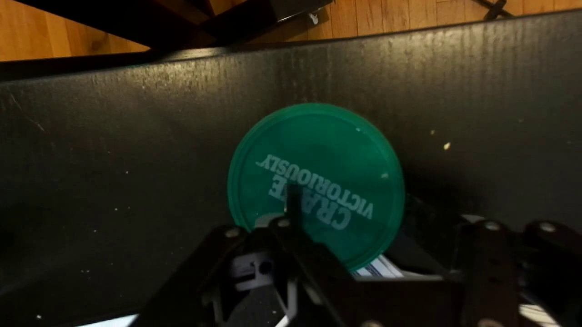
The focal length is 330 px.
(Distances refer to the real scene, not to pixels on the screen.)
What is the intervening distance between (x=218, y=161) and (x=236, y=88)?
1.57 inches

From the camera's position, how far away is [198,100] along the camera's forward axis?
6.92 inches

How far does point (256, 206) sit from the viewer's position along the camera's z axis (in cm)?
16.0

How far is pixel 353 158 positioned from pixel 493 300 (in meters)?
0.083

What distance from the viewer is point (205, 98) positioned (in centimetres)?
17.5

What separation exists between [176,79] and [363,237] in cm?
12.4

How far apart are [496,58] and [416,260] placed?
10.4 cm

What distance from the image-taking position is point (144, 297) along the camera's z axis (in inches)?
8.07

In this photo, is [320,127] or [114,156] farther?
[114,156]

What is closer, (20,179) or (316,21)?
(20,179)

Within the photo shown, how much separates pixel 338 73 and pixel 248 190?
0.234 feet

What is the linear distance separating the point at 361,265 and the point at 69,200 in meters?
0.175

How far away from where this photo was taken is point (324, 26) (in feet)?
2.840

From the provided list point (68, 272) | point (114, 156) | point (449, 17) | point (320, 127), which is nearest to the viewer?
point (320, 127)

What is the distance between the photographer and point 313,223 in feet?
0.502

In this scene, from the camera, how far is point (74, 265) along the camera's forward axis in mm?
209

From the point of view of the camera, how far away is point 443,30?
0.151 m

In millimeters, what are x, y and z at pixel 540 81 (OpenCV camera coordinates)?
(110, -38, 149)

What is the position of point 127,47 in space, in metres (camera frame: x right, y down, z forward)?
(-0.486, -0.346, 0.976)

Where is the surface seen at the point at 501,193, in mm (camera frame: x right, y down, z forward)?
(100, 13, 160)

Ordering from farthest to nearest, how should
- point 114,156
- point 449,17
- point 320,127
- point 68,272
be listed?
point 449,17 > point 68,272 > point 114,156 > point 320,127

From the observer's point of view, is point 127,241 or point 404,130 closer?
point 404,130

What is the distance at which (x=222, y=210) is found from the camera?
0.609 ft
